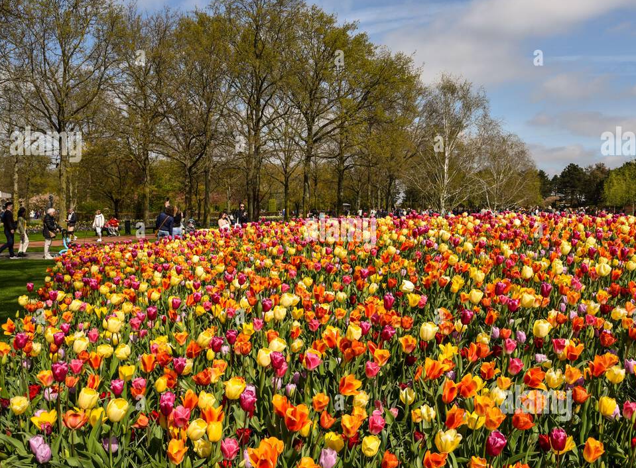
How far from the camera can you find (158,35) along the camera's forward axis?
29.6 m

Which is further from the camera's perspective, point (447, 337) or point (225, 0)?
point (225, 0)

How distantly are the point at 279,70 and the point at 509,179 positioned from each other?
93.2 ft

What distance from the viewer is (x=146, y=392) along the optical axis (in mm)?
3097

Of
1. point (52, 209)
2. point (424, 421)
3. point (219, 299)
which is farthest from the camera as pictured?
point (52, 209)

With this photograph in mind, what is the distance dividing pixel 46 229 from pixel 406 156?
28.3m

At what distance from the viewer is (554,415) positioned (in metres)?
2.44

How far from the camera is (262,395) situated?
111 inches

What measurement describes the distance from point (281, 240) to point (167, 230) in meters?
7.49

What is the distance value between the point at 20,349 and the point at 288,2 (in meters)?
27.5

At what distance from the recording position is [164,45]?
2882 cm

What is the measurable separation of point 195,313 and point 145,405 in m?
1.37

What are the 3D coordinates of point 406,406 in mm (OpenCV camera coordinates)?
(442, 855, 2499)

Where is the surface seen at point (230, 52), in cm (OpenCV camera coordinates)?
(-450, -939, 2744)

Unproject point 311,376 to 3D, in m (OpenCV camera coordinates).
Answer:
(-0.04, 0.82, 2.93)

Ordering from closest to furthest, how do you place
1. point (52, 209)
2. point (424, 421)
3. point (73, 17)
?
point (424, 421)
point (52, 209)
point (73, 17)

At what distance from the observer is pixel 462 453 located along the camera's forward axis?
7.45ft

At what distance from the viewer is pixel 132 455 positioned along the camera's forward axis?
8.56 feet

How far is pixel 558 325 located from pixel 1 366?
3811 millimetres

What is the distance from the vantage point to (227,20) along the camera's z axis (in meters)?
27.8

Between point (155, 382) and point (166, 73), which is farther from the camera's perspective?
point (166, 73)

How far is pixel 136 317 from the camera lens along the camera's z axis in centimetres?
384

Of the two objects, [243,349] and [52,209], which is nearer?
[243,349]
